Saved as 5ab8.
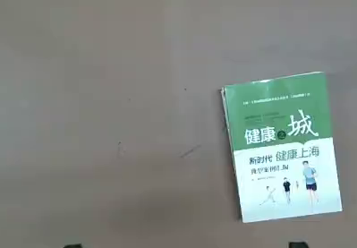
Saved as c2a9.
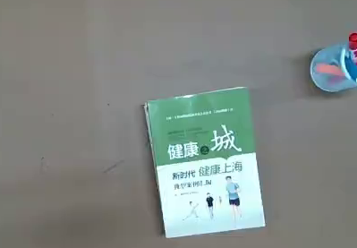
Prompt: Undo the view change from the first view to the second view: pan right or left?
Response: left

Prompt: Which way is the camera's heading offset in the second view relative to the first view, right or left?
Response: right

